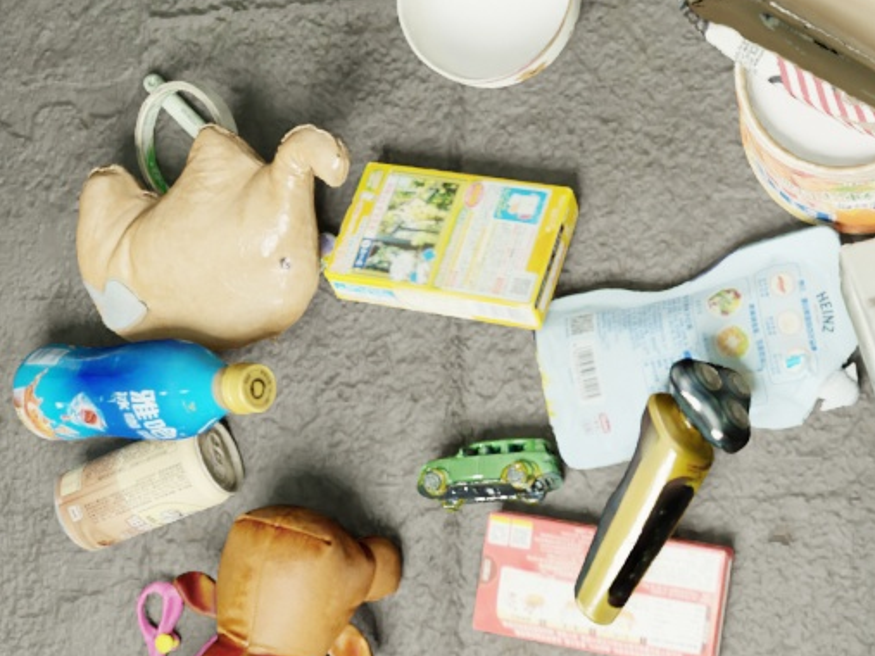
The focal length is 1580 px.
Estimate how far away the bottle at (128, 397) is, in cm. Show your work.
Endpoints: (11, 390), (277, 390)
Physical size ≈ 17.0 cm
Size in the image = 277 − 11 = 266 px
Distance = focal length × physical size / size in the image = 1580 × 17.0 / 266 = 101.0 cm
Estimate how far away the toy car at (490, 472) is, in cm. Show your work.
Endpoints: (416, 481), (564, 468)
Physical size ≈ 9.2 cm
Size in the image = √((564 − 416)² + (481 − 468)²) = 149 px
Distance = focal length × physical size / size in the image = 1580 × 9.2 / 149 = 97.6 cm
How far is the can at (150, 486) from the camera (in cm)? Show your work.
Endpoints: (57, 519), (239, 450)
Physical size ≈ 12.9 cm
Size in the image = √((239 − 57)² + (519 − 450)²) = 195 px
Distance = focal length × physical size / size in the image = 1580 × 12.9 / 195 = 104.5 cm
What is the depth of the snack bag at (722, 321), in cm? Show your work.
Endpoints: (541, 387), (850, 319)
Physical size ≈ 18.9 cm
Size in the image = √((850 − 541)² + (387 − 319)²) = 316 px
Distance = focal length × physical size / size in the image = 1580 × 18.9 / 316 = 94.5 cm
